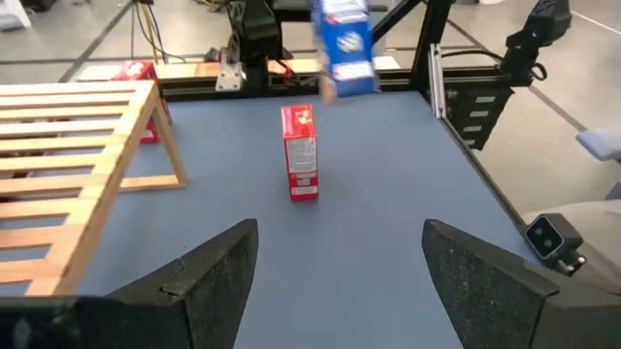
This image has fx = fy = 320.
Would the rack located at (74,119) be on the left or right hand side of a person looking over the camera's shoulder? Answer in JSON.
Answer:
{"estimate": "left"}
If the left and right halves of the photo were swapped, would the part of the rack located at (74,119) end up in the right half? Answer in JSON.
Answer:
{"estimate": "yes"}
